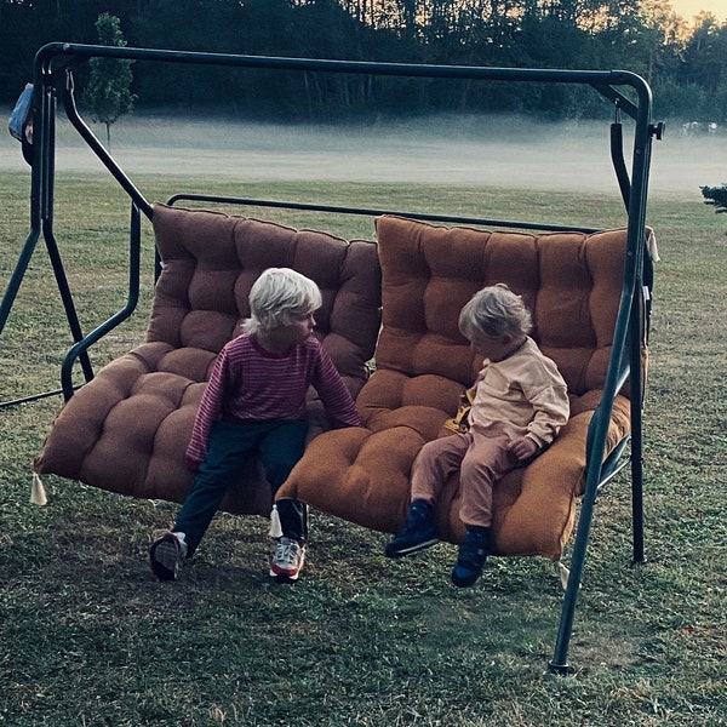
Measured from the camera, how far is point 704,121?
38344 mm

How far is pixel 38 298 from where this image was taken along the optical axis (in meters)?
8.29

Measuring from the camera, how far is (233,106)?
126ft

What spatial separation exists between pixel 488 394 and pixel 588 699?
101cm

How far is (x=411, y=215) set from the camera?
4348mm

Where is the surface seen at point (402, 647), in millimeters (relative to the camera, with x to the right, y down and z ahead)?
(114, 821, 3145)

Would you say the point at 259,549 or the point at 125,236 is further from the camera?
the point at 125,236

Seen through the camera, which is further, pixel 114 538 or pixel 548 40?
pixel 548 40

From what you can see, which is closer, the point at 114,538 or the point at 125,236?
the point at 114,538

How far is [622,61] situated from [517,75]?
37.1 metres

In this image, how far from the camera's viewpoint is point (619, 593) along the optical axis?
3.54m

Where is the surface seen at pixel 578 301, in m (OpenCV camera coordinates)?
(0.75, -0.22, 3.77)

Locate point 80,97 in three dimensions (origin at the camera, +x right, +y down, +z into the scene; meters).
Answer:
(-9.43, -8.86, 36.25)

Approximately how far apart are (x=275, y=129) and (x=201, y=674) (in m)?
36.1

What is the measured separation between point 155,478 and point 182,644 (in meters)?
0.63

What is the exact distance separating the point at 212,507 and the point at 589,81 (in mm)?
1741

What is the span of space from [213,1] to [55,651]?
37069mm

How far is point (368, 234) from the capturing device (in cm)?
1434

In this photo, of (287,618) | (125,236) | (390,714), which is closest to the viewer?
(390,714)

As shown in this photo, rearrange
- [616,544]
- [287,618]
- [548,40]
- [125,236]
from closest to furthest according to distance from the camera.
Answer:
[287,618]
[616,544]
[125,236]
[548,40]

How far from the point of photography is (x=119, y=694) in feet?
9.41

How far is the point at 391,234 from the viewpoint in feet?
13.1

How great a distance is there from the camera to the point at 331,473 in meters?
3.31
